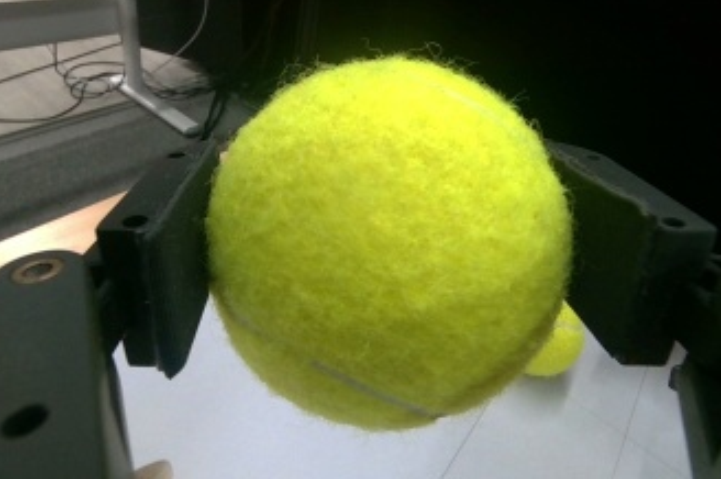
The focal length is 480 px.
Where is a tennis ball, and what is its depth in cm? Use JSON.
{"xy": [387, 220], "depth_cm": 7.6}
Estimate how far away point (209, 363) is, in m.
0.341
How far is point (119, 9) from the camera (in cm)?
176.9
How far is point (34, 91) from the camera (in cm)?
187.8
